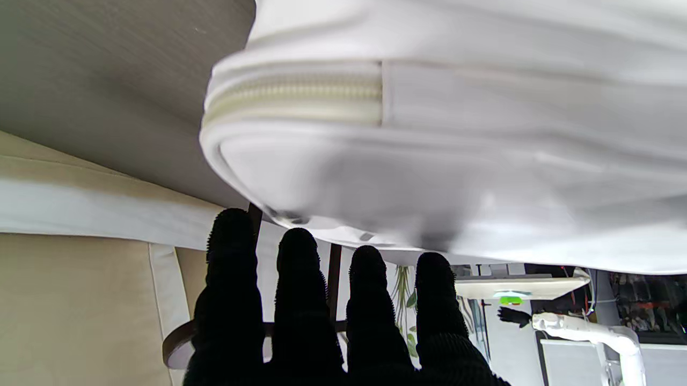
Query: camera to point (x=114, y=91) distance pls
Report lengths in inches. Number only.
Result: 8.6
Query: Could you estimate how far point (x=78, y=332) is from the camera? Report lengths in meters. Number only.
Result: 0.293
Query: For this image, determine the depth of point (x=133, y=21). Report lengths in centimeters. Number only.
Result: 16.2
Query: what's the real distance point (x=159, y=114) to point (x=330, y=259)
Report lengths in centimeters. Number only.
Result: 25.5
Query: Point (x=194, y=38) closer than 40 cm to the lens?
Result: yes
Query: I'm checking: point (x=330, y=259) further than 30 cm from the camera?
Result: yes
